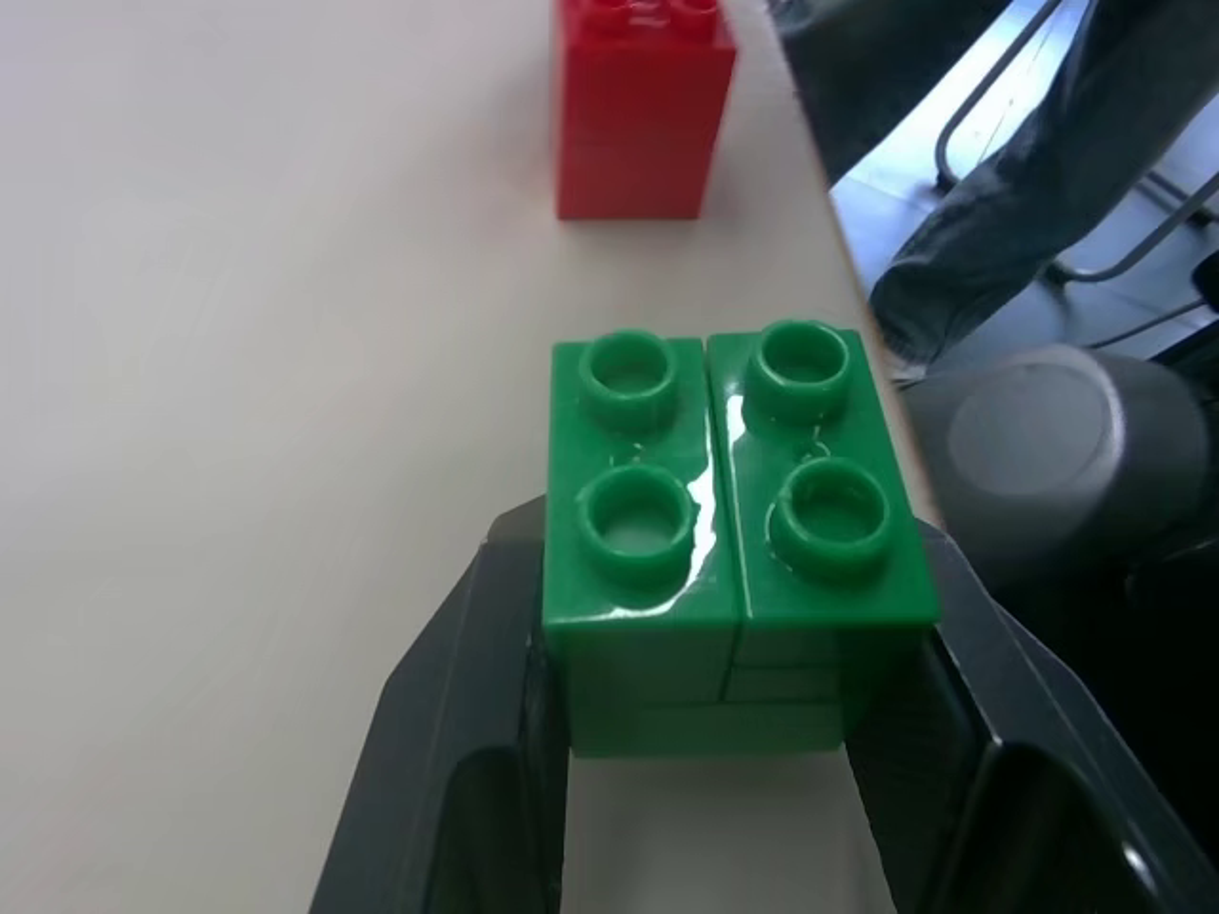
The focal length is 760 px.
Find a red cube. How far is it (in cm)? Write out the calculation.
Position in the image: (644, 65)
Edge pixels: (555, 109), (722, 109)
Apparent span = 722 − 555 = 167 px
Actual span ≈ 3.0 cm
Distance = focal length × actual span ÷ apparent span = 760 × 3.0 ÷ 167 = 13.7 cm
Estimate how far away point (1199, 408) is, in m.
0.258
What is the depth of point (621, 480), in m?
0.068
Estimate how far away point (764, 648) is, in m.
0.066
